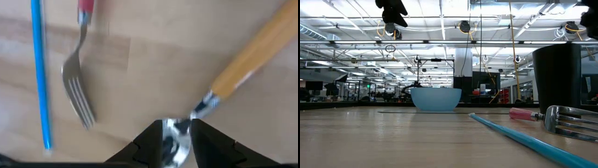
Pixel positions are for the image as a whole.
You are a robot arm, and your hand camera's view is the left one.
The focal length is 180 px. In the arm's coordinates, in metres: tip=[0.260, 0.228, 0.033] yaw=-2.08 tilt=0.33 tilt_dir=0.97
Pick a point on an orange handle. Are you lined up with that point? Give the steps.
Orange handle: at (262, 48)
Going straight down, the gripper lands at: (187, 104)
Offset right in the picture ≈ 0.045 m
Offset up in the picture ≈ 0.046 m
Picture right, in the arm's axes = (cos(yaw), sin(yaw)) = (cos(-2.08), sin(-2.08)) = (-0.487, -0.873)
Picture up, in the arm's axes = (-sin(yaw), cos(yaw)) = (0.873, -0.487)
Move = offset right · picture right + offset up · picture up = 0.045 · (-0.487, -0.873) + 0.046 · (0.873, -0.487) = (0.018, -0.062) m
Target = tip + move = (0.260, 0.228) + (0.018, -0.062) = (0.278, 0.166) m
Length of the move = √(0.018² + (-0.062)²) = 0.065 m
Lined up (within 0.02 m)? 0.065 ≥ 0.02, so no
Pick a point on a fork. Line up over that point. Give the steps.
Fork: at (77, 100)
Going straight down, the gripper lands at: (187, 104)
Offset right in the picture ≈ -0.102 m
Offset up in the picture ≈ -0.006 m (measured parallel to the ground, though from here the point appears above the landing spot)
Picture right, in the arm's axes = (cos(yaw), sin(yaw)) = (cos(-2.08), sin(-2.08)) = (-0.487, -0.873)
Picture up, in the arm's axes = (-sin(yaw), cos(yaw)) = (0.873, -0.487)
Move = offset right · picture right + offset up · picture up = -0.102 · (-0.487, -0.873) + (-0.006) · (0.873, -0.487) = (0.044, 0.092) m
Target = tip + move = (0.260, 0.228) + (0.044, 0.092) = (0.304, 0.320) m
Length of the move = √(0.044² + 0.092²) = 0.102 m
Lined up before moving (within 0.02 m)? 0.102 ≥ 0.02, so no
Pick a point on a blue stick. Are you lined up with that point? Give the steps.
Blue stick: at (39, 72)
Going straight down, the gripper lands at: (187, 104)
Offset right in the picture ≈ -0.152 m
Offset up in the picture ≈ 0.017 m
Picture right, in the arm's axes = (cos(yaw), sin(yaw)) = (cos(-2.08), sin(-2.08)) = (-0.487, -0.873)
Picture up, in the arm's axes = (-sin(yaw), cos(yaw)) = (0.873, -0.487)
Move = offset right · picture right + offset up · picture up = -0.152 · (-0.487, -0.873) + 0.017 · (0.873, -0.487) = (0.089, 0.124) m
Target = tip + move = (0.260, 0.228) + (0.089, 0.124) = (0.349, 0.352) m
Length of the move = √(0.089² + 0.124²) = 0.153 m
Lined up (within 0.02 m)? 0.153 ≥ 0.02, so no
